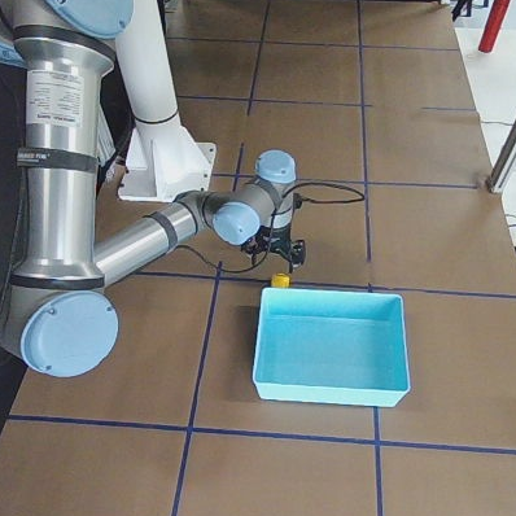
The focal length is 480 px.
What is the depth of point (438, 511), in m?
0.932
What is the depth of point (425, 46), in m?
1.941
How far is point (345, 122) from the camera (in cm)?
164.1
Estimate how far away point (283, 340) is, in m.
1.142
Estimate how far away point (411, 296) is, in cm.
122.3
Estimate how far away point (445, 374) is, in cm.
109.9
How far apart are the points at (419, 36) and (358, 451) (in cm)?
174.3
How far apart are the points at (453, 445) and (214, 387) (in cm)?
52.8
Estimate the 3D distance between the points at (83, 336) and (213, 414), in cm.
49.1
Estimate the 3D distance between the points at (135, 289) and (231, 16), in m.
1.463
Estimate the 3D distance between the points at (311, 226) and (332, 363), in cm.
43.7
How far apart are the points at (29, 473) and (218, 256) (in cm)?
66.6
